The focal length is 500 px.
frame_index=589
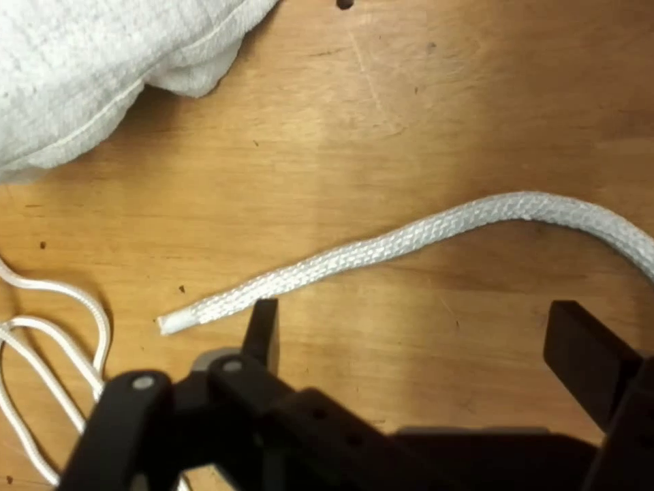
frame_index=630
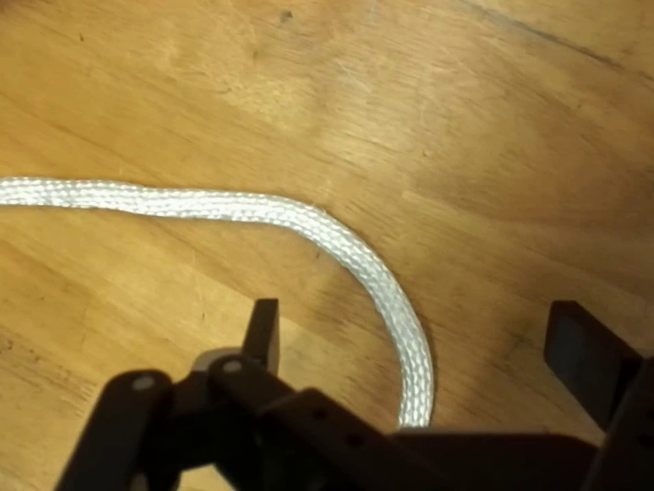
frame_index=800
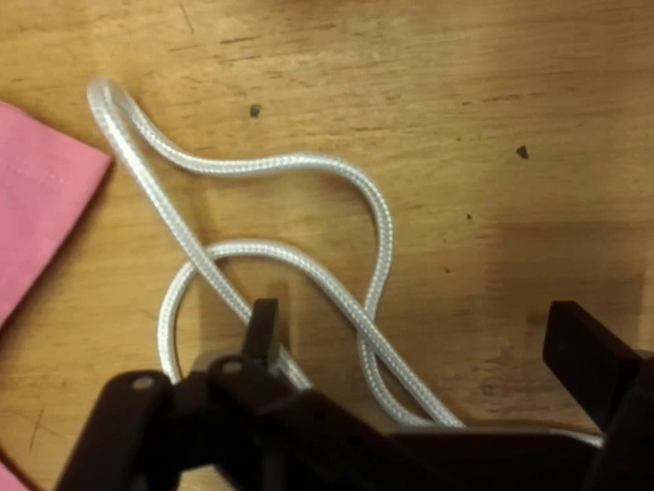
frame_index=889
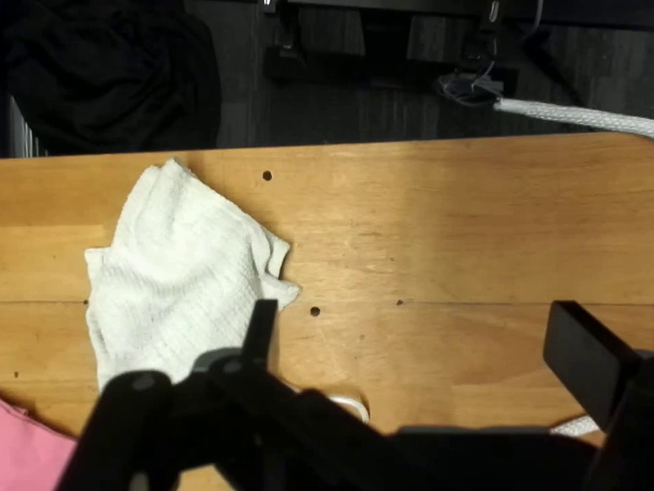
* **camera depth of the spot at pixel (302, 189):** 44.9 cm
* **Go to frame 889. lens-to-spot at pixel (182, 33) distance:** 129.3 cm
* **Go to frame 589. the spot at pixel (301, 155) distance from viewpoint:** 26.7 cm
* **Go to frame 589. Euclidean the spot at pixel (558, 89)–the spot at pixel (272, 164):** 14.7 cm
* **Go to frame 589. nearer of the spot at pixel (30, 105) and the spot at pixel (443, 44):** the spot at pixel (30, 105)
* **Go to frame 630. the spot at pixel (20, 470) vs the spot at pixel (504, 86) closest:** the spot at pixel (504, 86)
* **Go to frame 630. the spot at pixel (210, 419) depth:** 11.2 cm
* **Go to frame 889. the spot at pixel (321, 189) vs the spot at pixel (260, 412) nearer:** the spot at pixel (260, 412)
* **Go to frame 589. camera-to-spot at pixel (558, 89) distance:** 24.1 cm
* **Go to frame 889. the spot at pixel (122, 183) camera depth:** 47.0 cm
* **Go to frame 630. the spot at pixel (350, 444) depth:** 8.3 cm
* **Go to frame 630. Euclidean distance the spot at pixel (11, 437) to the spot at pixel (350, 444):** 26.3 cm
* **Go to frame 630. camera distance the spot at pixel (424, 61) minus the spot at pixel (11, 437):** -5.9 cm
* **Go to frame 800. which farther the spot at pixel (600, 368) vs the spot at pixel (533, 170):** the spot at pixel (533, 170)
